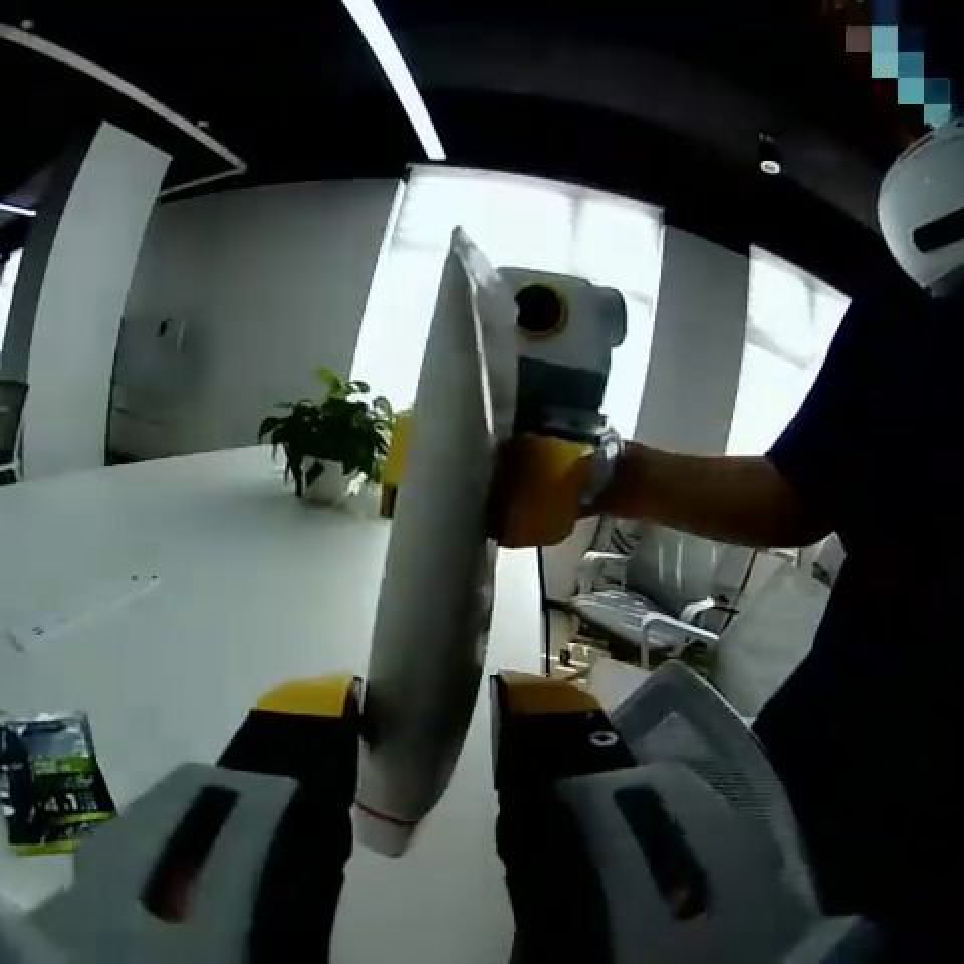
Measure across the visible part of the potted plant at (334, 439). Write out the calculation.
Physical span ≈ 29.2 cm
Edge pixels: (299, 400), (371, 481)
Span in pixels = √((371 − 299)² + (481 − 400)²) = 108 px
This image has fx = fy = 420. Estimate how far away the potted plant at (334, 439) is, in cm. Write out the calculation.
Depth = focal length × physical span ÷ span in pixels = 420 × 29.2 ÷ 108 = 113.6 cm
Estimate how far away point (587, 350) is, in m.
0.18
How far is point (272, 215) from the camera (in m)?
2.52
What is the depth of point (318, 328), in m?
2.57
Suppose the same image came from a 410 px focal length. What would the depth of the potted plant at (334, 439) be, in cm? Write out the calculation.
Depth = focal length × physical span ÷ span in pixels = 410 × 29.2 ÷ 108 = 110.9 cm
